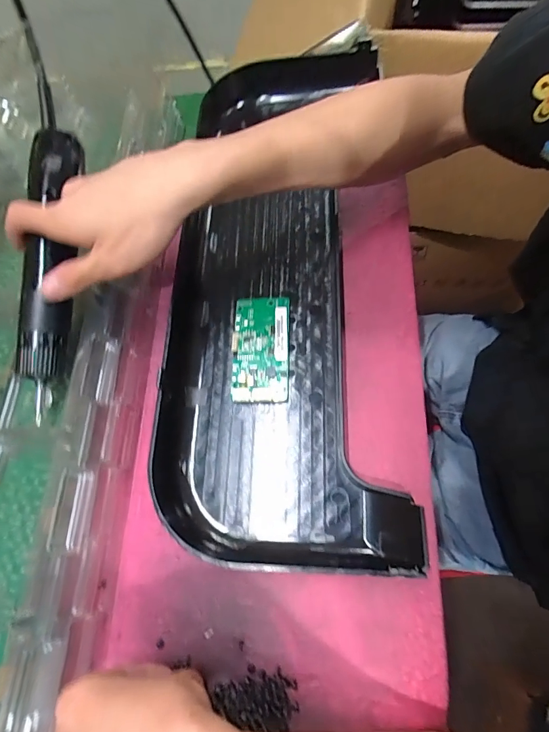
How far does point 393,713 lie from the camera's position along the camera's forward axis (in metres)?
0.25

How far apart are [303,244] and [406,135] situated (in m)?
0.13

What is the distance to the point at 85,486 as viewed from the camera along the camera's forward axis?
28.2cm

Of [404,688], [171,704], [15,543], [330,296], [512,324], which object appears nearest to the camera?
[171,704]

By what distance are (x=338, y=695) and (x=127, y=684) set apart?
13.7 cm

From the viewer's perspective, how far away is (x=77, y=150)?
320 millimetres

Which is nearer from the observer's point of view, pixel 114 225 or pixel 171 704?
pixel 171 704

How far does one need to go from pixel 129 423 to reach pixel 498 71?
1.216ft

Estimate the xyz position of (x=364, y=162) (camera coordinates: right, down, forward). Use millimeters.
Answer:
(70, -156, 311)

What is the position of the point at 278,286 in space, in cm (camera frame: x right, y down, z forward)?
(0.3, -7.4, 37.5)

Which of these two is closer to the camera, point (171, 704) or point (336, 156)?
point (171, 704)

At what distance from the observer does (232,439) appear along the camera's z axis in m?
0.33

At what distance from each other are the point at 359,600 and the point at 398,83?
372 millimetres

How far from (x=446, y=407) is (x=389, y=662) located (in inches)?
14.22

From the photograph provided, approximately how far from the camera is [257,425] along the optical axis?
1.073 ft

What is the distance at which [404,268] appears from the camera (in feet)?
1.19

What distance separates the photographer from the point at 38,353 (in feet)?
0.94

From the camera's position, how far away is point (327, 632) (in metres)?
0.27

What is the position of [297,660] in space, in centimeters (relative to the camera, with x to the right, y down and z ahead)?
(1.5, 19.7, 27.0)

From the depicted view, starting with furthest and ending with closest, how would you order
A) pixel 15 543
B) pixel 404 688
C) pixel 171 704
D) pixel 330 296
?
pixel 330 296 > pixel 15 543 > pixel 404 688 > pixel 171 704

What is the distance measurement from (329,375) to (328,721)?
0.23 metres

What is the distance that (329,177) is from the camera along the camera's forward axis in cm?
31.0

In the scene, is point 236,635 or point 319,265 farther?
point 319,265
